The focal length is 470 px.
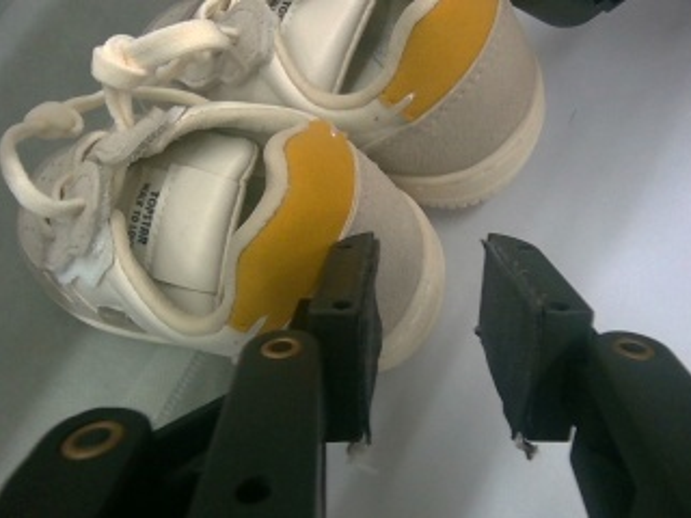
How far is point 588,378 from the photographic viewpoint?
0.219 feet

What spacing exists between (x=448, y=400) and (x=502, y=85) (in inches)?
3.82

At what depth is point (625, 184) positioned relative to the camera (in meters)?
0.152

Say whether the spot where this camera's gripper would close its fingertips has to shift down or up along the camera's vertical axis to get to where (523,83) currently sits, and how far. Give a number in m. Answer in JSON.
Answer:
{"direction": "up", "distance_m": 0.057}

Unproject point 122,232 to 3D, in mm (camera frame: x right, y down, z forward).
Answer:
(-56, -7, 124)

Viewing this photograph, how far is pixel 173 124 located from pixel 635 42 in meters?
0.164

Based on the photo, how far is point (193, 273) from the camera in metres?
0.123

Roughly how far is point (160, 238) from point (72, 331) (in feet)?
0.338

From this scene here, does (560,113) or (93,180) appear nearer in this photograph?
(93,180)

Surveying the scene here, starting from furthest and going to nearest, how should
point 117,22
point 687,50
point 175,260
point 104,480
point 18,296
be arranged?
point 117,22 → point 18,296 → point 687,50 → point 175,260 → point 104,480

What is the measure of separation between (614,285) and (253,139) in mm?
120

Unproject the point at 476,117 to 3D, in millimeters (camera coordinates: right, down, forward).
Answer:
(35, -38, 122)

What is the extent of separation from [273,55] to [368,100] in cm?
2.9

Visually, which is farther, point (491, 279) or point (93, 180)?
point (93, 180)

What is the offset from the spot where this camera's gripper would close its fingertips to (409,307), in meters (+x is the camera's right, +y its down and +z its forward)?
(-0.001, 0.006, 0.022)

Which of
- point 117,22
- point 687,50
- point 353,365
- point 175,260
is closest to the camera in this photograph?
point 353,365

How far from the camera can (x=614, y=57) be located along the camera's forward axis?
166 mm

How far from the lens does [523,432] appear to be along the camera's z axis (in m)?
0.080

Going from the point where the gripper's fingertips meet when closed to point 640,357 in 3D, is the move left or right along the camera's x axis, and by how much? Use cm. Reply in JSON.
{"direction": "right", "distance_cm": 2.3}

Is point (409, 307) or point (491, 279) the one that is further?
point (409, 307)

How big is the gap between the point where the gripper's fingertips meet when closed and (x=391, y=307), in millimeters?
18

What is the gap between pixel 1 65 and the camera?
0.850 ft

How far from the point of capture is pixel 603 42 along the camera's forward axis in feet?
0.553

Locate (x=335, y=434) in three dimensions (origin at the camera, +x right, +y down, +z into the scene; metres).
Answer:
(-0.001, 0.029, 0.078)

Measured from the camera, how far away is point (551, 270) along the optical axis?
3.30 inches

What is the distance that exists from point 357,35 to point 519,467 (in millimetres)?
136

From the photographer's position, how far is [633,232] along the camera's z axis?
0.147 m
